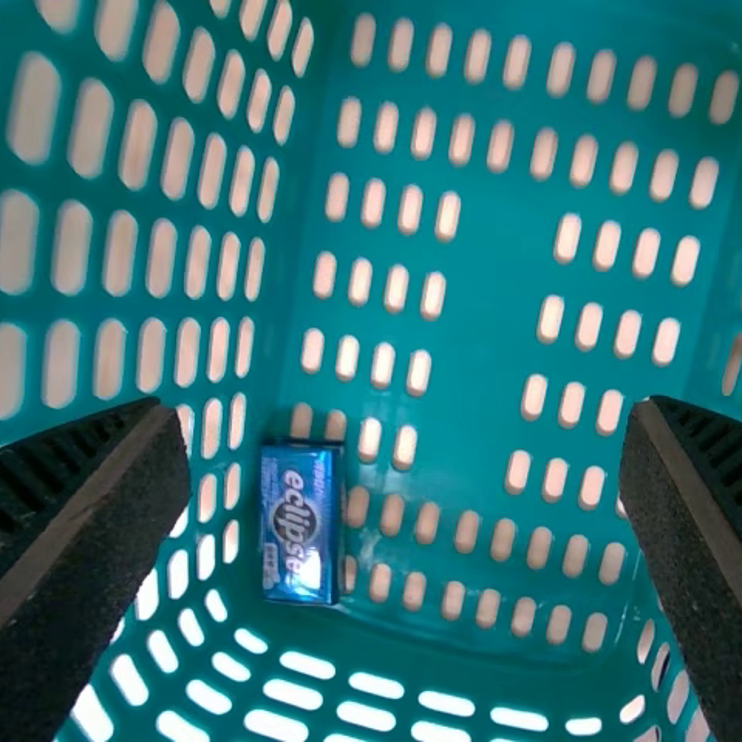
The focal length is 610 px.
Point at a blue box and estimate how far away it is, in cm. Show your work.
Location: (300, 524)
Opposite edges: (295, 601), (300, 442)
Span in the image = √((300 − 295)² + (601 − 442)²) = 159 px
True span ≈ 7.8 cm
Distance from the camera = focal length × true span ÷ span in the image = 610 × 7.8 ÷ 159 = 29.9 cm
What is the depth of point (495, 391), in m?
0.290
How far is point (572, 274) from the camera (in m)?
0.280
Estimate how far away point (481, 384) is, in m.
0.290
